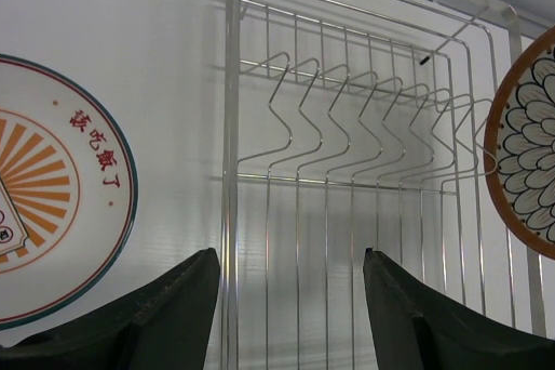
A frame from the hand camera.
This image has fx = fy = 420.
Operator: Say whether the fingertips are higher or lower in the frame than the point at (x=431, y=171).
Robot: Lower.
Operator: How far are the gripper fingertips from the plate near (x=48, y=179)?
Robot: 266 mm.
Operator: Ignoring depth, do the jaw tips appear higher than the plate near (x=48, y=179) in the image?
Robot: No.
